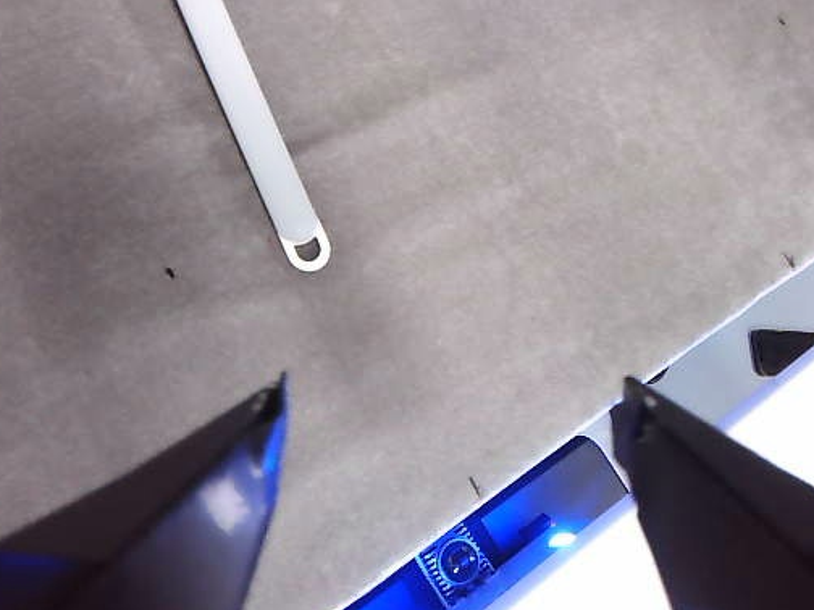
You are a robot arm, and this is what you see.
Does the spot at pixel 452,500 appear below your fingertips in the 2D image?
Yes
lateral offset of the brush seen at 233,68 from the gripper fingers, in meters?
Left: 0.097 meters
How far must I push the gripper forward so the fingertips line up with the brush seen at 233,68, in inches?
Roughly 8.6 inches
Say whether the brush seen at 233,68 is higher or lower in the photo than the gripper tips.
Higher
